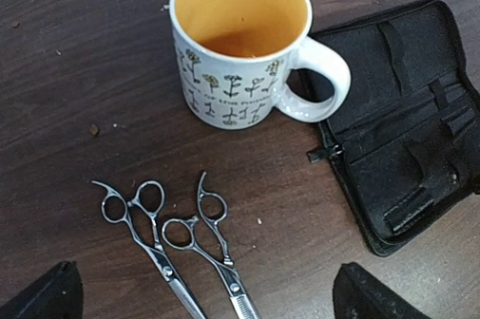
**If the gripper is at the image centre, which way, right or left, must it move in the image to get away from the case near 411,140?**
left

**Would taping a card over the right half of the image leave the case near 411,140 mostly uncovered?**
no

